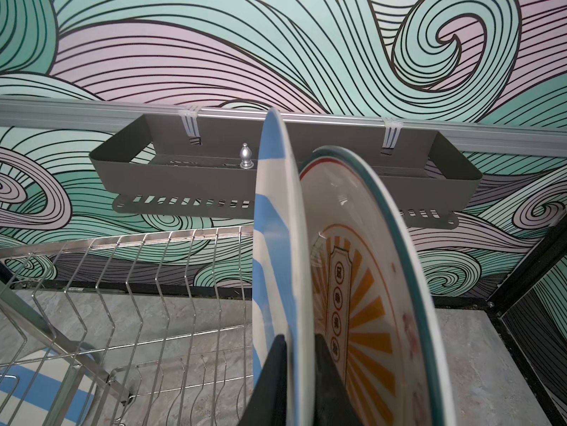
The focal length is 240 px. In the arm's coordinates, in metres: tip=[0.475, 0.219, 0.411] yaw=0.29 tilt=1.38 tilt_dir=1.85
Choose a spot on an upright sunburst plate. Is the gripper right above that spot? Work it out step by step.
Upright sunburst plate: at (371, 295)
Going straight down, the gripper lands at: (295, 346)
Gap right in the image: about 0.036 m
Gap up in the image: about 0.022 m
Image right, in the arm's axes = (cos(yaw), sin(yaw)) = (cos(0.29), sin(0.29)) = (0.958, 0.286)
Image up, in the arm's axes = (-sin(yaw), cos(yaw)) = (-0.286, 0.958)
Move = gap right * image right + gap up * image up = 0.036 * (0.958, 0.286) + 0.022 * (-0.286, 0.958) = (0.028, 0.031) m
New position = tip + move = (0.475, 0.219) + (0.028, 0.031) = (0.503, 0.250) m
Length of the move = sqrt(0.028^2 + 0.031^2) = 0.042 m
Lined up (within 0.02 m)? 0.042 >= 0.02, so no
